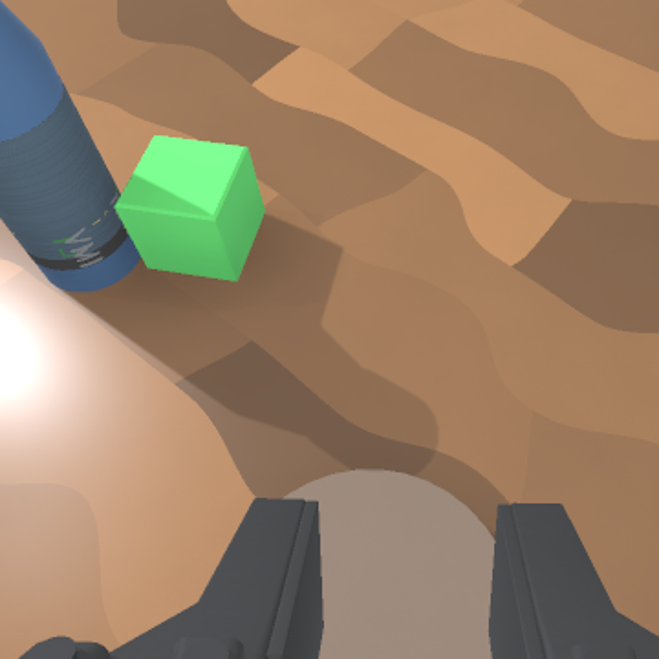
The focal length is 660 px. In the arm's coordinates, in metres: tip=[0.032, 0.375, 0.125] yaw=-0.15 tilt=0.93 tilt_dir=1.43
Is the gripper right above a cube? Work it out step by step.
Cube: at (193, 207)
Spot straight below the gripper: (407, 656)
Error right in the picture ≈ -0.082 m
Error up in the picture ≈ 0.144 m
Picture right, in the arm's axes = (cos(yaw), sin(yaw)) = (cos(-0.15), sin(-0.15)) = (0.989, -0.149)
Picture up, in the arm's axes = (-sin(yaw), cos(yaw)) = (0.149, 0.989)
Move = error right · picture right + error up · picture up = -0.082 · (0.989, -0.149) + 0.144 · (0.149, 0.989) = (-0.060, 0.155) m
Goal = tip + move = (0.032, 0.375) + (-0.060, 0.155) = (-0.028, 0.530) m
Distance to move = √((-0.060)² + 0.155²) = 0.166 m
Lined up (within 0.02 m)? 0.166 ≥ 0.02, so no
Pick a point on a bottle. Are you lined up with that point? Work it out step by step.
Bottle: at (11, 132)
Spot straight below the gripper: (407, 656)
Error right in the picture ≈ -0.127 m
Error up in the picture ≈ 0.138 m
Picture right, in the arm's axes = (cos(yaw), sin(yaw)) = (cos(-0.15), sin(-0.15)) = (0.989, -0.149)
Picture up, in the arm's axes = (-sin(yaw), cos(yaw)) = (0.149, 0.989)
Move = error right · picture right + error up · picture up = -0.127 · (0.989, -0.149) + 0.138 · (0.149, 0.989) = (-0.105, 0.155) m
Goal = tip + move = (0.032, 0.375) + (-0.105, 0.155) = (-0.073, 0.530) m
Distance to move = √((-0.105)² + 0.155²) = 0.187 m
Lined up (within 0.02 m)? 0.187 ≥ 0.02, so no
